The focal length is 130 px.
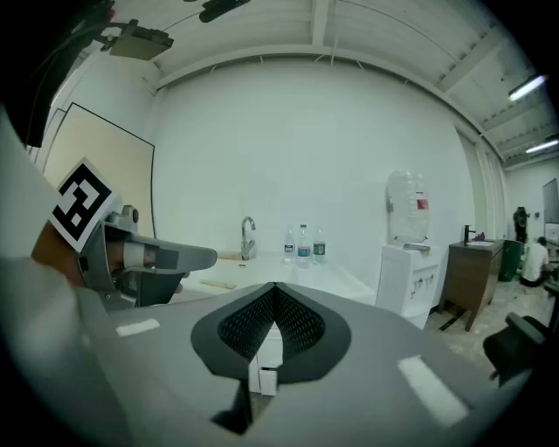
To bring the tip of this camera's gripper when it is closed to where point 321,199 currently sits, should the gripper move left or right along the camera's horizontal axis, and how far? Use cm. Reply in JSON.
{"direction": "right", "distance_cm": 26.7}

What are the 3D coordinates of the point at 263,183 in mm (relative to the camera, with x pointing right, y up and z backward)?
(-104, 236, -804)

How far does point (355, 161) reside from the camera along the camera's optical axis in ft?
2.577

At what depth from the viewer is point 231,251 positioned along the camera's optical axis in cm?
79.5

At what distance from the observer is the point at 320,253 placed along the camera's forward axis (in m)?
0.661

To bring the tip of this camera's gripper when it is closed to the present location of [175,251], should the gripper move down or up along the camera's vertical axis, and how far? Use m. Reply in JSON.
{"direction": "up", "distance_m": 0.025}

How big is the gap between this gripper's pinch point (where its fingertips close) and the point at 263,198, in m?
0.728

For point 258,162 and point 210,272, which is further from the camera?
point 258,162

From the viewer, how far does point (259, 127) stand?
0.814 metres

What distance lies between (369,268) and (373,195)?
0.500 m

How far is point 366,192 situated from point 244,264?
2.940 feet

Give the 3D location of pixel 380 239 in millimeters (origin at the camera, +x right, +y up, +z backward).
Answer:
(685, -125, -770)

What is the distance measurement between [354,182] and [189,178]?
1.153 meters

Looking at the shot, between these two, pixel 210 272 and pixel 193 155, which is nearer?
pixel 210 272

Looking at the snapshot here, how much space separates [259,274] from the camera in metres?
0.669

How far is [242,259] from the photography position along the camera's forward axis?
0.730 metres

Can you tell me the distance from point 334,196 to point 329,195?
0.115ft

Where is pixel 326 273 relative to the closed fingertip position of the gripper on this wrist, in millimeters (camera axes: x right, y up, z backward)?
(212, -179, -439)

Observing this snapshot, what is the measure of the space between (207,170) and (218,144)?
0.692ft

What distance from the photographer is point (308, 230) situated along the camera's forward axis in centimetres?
78.8

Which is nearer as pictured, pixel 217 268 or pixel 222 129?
pixel 217 268

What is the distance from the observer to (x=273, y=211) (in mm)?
798

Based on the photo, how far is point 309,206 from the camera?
79.2 centimetres

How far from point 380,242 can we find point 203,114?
5.569 feet

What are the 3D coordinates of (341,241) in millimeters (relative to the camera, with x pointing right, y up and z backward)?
(384, -126, -781)
